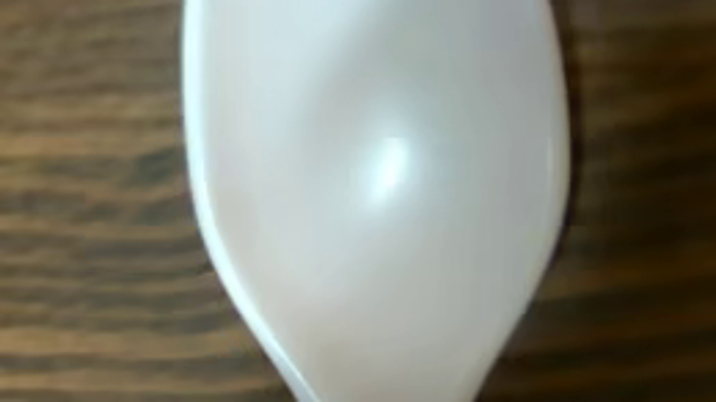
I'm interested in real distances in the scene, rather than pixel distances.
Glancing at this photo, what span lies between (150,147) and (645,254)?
0.05 m

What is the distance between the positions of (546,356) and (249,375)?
1.20 inches

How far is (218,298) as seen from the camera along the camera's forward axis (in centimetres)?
9.3

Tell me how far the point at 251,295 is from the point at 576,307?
0.03m

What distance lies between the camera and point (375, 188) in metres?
0.08

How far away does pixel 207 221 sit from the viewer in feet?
0.29

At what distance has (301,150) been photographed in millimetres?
85

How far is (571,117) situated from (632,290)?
0.67 inches

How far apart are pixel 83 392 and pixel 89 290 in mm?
12

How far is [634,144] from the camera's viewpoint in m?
0.08

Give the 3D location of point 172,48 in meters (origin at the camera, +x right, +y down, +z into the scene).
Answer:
(-0.019, -0.015, 0.089)

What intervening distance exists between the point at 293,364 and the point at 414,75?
31 mm

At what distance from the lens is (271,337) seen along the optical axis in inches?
3.51

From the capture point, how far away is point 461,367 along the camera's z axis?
87 mm

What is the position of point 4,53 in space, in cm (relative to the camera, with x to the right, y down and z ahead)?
(-3.7, -1.6, 9.2)

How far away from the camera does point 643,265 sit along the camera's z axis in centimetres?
8.4

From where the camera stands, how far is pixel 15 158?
0.09 metres

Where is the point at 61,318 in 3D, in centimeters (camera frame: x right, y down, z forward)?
(-3.3, 1.3, 9.7)
